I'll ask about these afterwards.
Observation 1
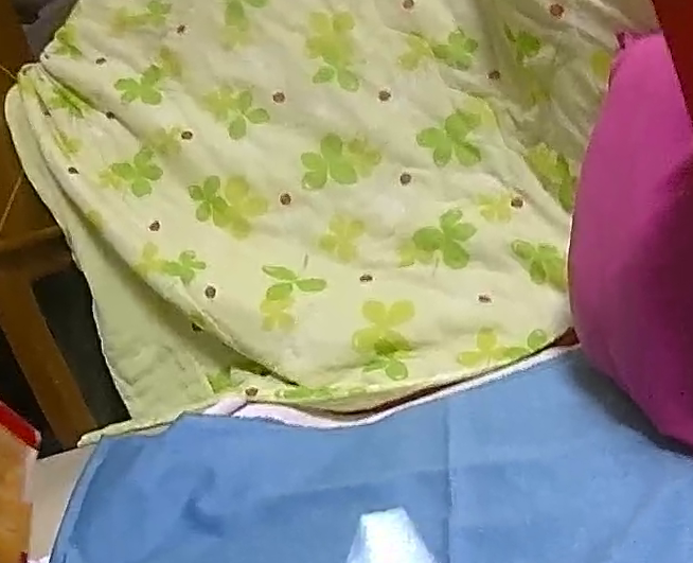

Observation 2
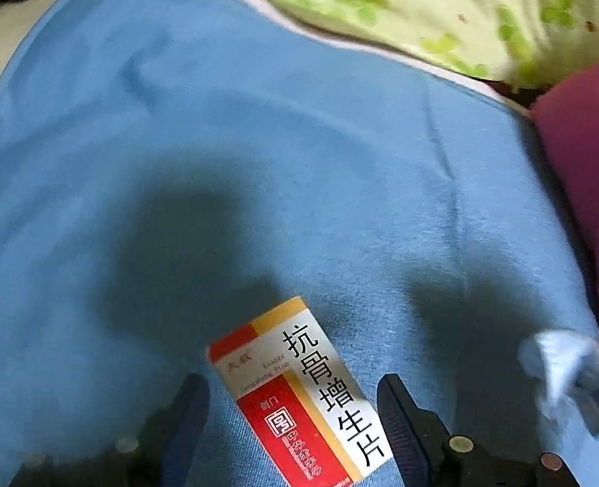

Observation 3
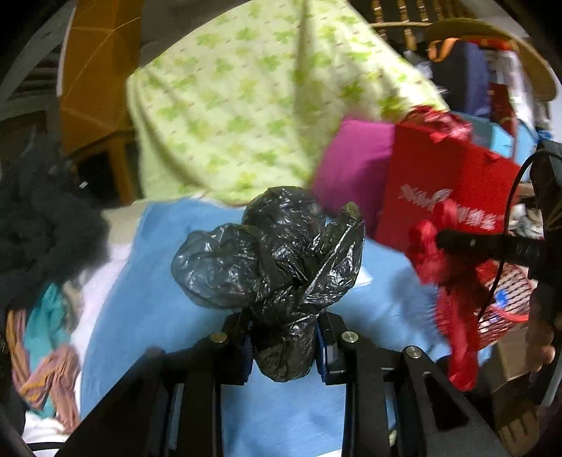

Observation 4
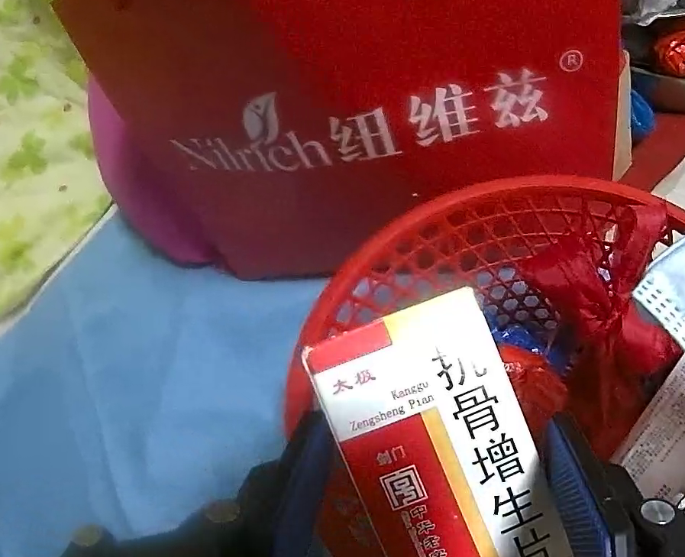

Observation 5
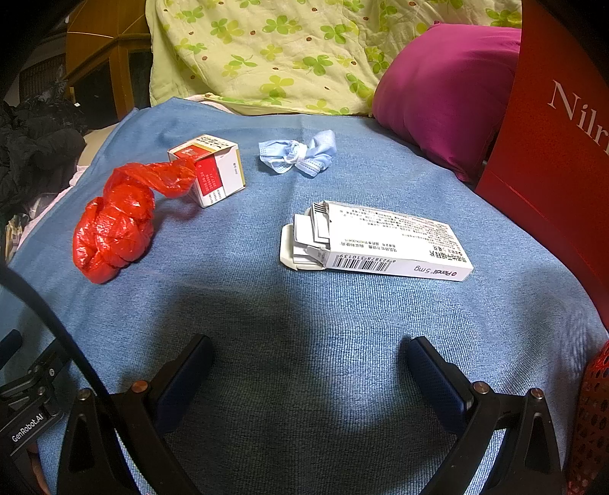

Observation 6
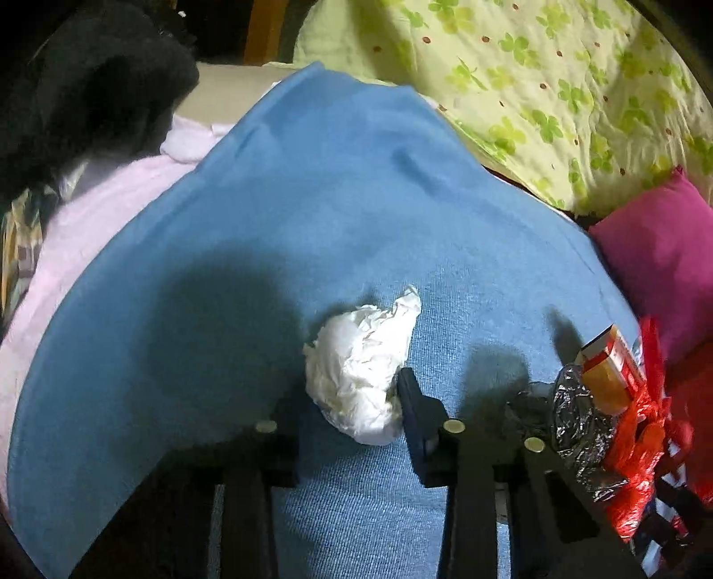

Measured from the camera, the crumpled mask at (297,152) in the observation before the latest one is 215 millimeters away.
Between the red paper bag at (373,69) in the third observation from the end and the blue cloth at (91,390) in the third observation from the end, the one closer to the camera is the red paper bag.
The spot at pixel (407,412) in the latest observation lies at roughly 92 millimeters from the camera.
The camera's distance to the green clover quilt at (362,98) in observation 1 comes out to 1051 millimeters.
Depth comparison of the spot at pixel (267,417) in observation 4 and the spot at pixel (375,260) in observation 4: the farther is the spot at pixel (267,417) in observation 4.
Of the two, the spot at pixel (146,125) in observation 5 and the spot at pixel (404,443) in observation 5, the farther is the spot at pixel (146,125) in observation 5.
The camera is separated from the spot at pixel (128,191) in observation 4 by 480 millimeters.
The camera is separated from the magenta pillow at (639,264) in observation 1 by 455 millimeters.
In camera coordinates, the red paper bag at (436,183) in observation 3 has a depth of 355 millimeters.
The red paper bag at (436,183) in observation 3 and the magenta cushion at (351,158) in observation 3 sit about 305 millimeters from each other.
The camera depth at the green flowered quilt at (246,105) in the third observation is 913 millimeters.
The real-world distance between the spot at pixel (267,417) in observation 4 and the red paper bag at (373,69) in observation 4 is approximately 272 millimeters.
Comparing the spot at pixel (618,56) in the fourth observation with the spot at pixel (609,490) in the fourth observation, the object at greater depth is the spot at pixel (618,56) in the fourth observation.
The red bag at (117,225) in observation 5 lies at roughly 115 millimeters from the camera.
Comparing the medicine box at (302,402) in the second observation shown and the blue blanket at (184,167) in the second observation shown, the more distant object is the blue blanket.
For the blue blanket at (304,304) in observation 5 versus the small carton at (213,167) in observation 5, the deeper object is the small carton.
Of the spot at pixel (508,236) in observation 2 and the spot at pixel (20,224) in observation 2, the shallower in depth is the spot at pixel (20,224) in observation 2.
